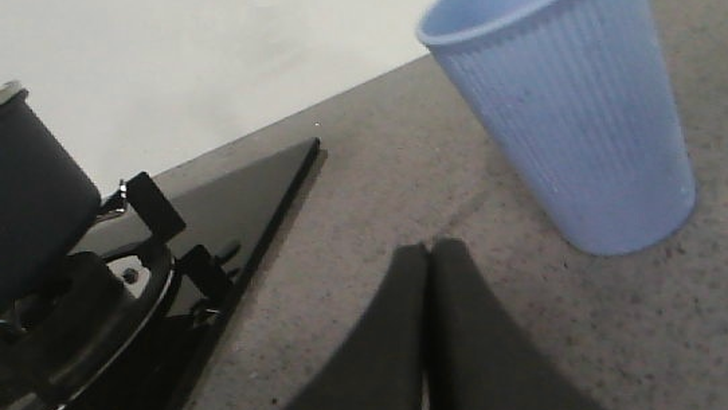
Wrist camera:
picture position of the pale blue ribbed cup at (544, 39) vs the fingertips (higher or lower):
higher
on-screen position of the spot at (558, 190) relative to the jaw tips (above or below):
above
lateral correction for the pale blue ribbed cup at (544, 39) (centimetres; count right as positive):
3
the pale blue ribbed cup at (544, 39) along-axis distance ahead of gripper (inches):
4
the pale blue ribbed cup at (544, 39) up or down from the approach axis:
up
